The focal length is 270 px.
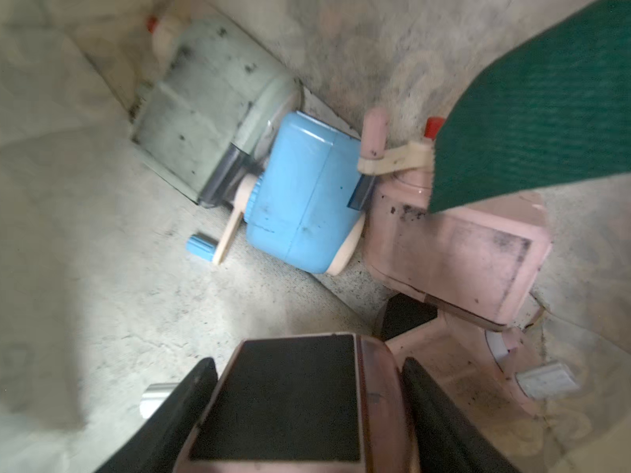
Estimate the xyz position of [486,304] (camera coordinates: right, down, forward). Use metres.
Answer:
(0.084, 0.031, 0.132)

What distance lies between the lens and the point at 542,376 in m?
0.121

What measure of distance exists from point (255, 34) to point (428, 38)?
0.093m

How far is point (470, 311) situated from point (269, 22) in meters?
0.178

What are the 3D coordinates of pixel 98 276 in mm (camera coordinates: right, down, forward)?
(-115, 19, 139)

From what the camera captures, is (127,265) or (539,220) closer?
(539,220)

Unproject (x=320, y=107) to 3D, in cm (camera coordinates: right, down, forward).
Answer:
(0.3, -7.6, 16.6)

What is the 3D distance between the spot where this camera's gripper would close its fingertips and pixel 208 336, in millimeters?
87

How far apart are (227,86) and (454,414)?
0.151 metres

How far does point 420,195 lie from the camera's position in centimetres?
13.4

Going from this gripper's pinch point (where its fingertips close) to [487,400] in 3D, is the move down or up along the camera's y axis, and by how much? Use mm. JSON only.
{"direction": "down", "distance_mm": 38}

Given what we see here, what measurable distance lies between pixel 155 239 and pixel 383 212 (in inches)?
5.24

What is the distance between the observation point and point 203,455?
0.063m

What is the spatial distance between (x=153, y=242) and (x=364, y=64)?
15.5 centimetres

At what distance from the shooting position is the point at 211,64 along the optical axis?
128 mm

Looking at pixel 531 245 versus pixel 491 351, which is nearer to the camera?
pixel 531 245

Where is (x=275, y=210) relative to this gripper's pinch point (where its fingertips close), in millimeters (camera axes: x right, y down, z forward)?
(-21, -62, 48)

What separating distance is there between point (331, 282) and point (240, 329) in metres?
0.071

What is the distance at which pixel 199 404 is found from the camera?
0.273ft

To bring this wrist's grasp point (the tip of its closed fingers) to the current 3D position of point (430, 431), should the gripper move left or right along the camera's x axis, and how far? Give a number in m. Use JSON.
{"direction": "right", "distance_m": 0.035}

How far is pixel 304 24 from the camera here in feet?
0.461

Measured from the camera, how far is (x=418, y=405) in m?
0.085

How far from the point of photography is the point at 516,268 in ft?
0.401

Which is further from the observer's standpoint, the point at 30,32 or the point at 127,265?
the point at 127,265

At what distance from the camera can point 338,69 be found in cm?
15.1
